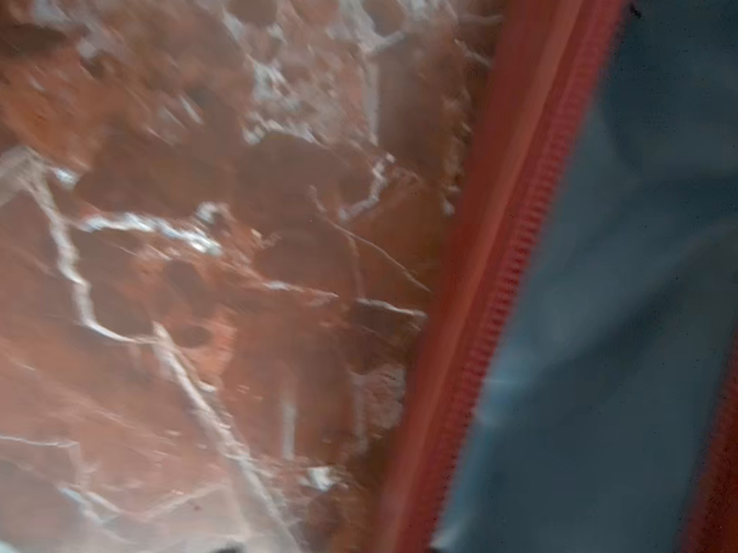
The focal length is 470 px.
If you measured straight from pixel x=386, y=294 to pixel x=351, y=359 with a ruler, what would you get? I need it in m. Use a full sentence. Pixel x=386, y=294 and pixel x=351, y=359 sit about 0.030m from each other.
Need depth of pixel x=166, y=57 from the camera. I need it in m. Use a full sentence. The estimated depth of pixel x=166, y=57 from the camera is 0.190m.
Give me the range from the camera to pixel x=32, y=228. I need it in m. Use a full sentence. From where the picture was taken, pixel x=32, y=228 is about 0.177m away.
Distance, pixel x=32, y=228 to pixel x=166, y=57? I need it in m. Use a full sentence. The vector from pixel x=32, y=228 to pixel x=166, y=57 has a length of 0.084m.
What is the distance between the camera and pixel x=260, y=365? I need it in m. Use a full sentence. From the lens, pixel x=260, y=365 is about 0.194m away.
What depth would a depth sensor at the camera report for pixel x=335, y=359? I need it in m. Use a full sentence. The range from the camera to pixel x=335, y=359 is 0.201m.
